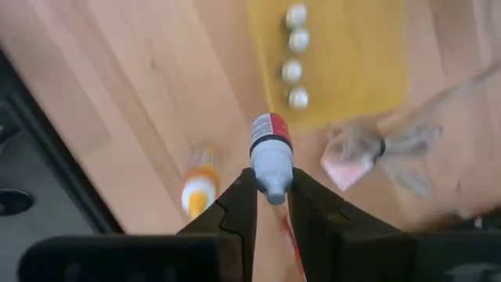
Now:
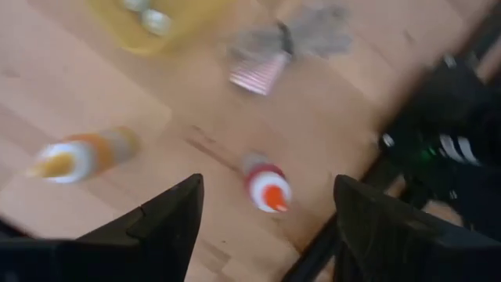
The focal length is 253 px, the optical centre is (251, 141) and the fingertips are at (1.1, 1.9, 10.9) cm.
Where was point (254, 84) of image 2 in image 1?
[337, 177]
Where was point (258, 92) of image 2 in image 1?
[338, 186]
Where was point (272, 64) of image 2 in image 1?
[358, 168]
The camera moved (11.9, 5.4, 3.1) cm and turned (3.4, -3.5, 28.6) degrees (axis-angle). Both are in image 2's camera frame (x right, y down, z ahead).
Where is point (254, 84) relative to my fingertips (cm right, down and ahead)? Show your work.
Match in image 1: (337, 177)
Lens distortion: small
Corrected for the turn = (337, 177) rotated by (-3.4, 3.5, -28.6) degrees = (365, 142)
Shift in x = 365 − 254 = 111 px
Pixels from centre = 365 − 251 = 114 px
Depth = (focal length × move right − pixels from centre × move ahead) / shift = (253 × 11.9 − 114 × 3.1) / 111 = (3010.7 − 353.4) / 111 = 2657.3 / 111 = 23.9 cm
Right of the camera = (x − centre x) × depth / focal length = (254 − 251) × 23.9 / 253 = 0.3 cm
Down from the camera = (y − centre y) × depth / focal length = (84 − 141) × 23.9 / 253 = -5.4 cm
From the fingertips = (right, down, depth) − fingertips = (0.3, -5.4, 23.9) − (1.1, 1.9, 10.9) = (-0.8, -7.3, 13.0) cm
Is that point where the fingertips would close? no
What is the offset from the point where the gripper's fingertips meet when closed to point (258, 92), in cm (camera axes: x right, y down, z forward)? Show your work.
Match in image 1: (338, 186)
Lens distortion: small
Corrected for the turn = (338, 186) rotated by (-3.4, 3.5, -28.6) degrees = (371, 150)
Shift in x = 371 − 258 = 113 px
Pixels from centre = 371 − 251 = 120 px
Depth = (focal length × move right − pixels from centre × move ahead) / shift = (253 × 11.9 − 120 × 3.1) / 113 = (3010.7 − 372) / 113 = 2638.7 / 113 = 23.4 cm
Right of the camera = (x − centre x) × depth / focal length = (258 − 251) × 23.4 / 253 = 0.6 cm
Down from the camera = (y − centre y) × depth / focal length = (92 − 141) × 23.4 / 253 = -4.5 cm
From the fingertips = (right, down, depth) − fingertips = (0.6, -4.5, 23.4) − (1.1, 1.9, 10.9) = (-0.5, -6.4, 12.5) cm
Is that point where the fingertips would close? no
